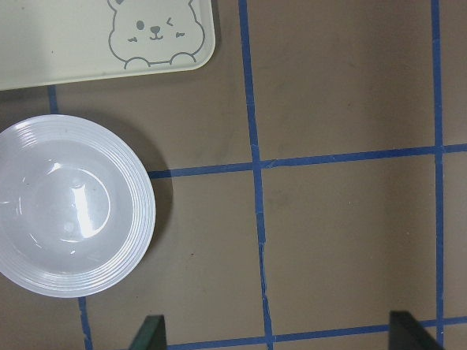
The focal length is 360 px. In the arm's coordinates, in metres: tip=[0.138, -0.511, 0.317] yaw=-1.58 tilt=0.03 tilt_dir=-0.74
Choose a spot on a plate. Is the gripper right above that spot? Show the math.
Plate: at (75, 220)
Where the gripper would land: (253, 216)
Error right in the picture ≈ -0.228 m
Error up in the picture ≈ 0.002 m
Picture right, in the arm's axes = (cos(yaw), sin(yaw)) = (cos(-1.58), sin(-1.58)) = (-0.009, -1.000)
Picture up, in the arm's axes = (-sin(yaw), cos(yaw)) = (1.000, -0.009)
Move = error right × picture right + error up × picture up = -0.228 × (-0.009, -1.000) + 0.002 × (1.000, -0.009) = (0.004, 0.228) m
Target = tip + move = (0.138, -0.511) + (0.004, 0.228) = (0.142, -0.283) m
Length of the move = √(0.004² + 0.228²) = 0.228 m
Lined up (within 0.02 m)? 0.228 ≥ 0.02, so no
